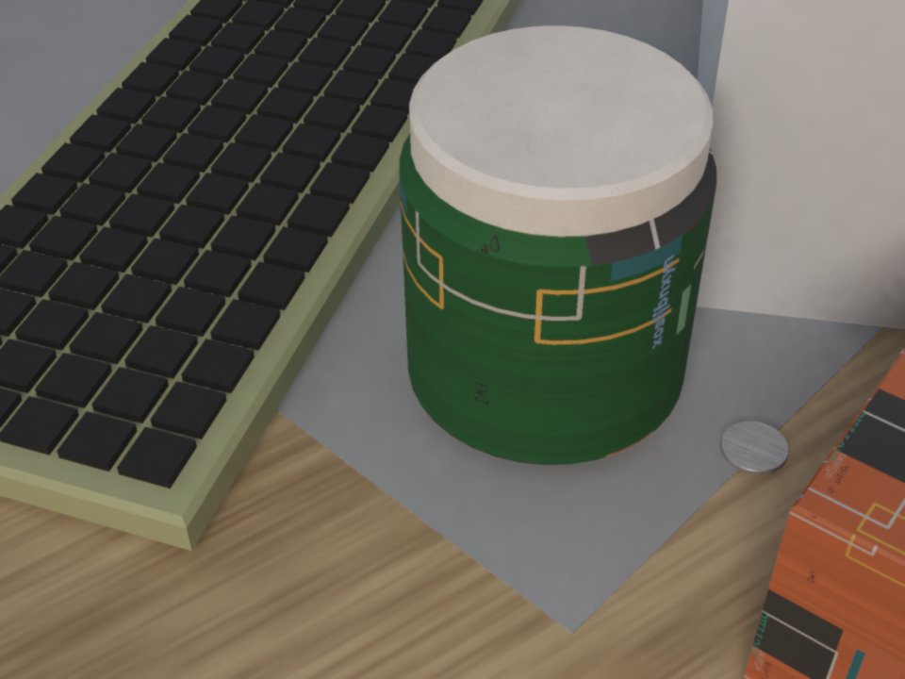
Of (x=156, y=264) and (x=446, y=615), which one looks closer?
(x=446, y=615)

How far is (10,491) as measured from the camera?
1.194 ft

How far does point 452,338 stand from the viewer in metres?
0.35

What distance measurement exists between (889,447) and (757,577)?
7.6 centimetres

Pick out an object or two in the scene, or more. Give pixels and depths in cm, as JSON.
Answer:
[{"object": "jar", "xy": [553, 240], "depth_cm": 31.7}]

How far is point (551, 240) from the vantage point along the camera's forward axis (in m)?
0.32

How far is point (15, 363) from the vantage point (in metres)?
0.39

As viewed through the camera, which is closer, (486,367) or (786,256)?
(486,367)

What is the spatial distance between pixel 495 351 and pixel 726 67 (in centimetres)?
10.5

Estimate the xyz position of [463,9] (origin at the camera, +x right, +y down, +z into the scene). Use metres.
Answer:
(0.004, -0.137, 0.534)

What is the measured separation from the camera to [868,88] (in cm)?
35.9

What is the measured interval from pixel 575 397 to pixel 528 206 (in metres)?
0.06

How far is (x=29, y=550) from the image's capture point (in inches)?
14.05

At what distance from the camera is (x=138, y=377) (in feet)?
1.25

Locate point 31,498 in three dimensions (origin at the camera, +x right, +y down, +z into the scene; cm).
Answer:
(-11.9, 4.5, 36.3)

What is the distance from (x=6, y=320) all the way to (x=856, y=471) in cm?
25.7

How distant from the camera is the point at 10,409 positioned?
0.37 meters

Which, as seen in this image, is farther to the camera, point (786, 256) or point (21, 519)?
point (786, 256)
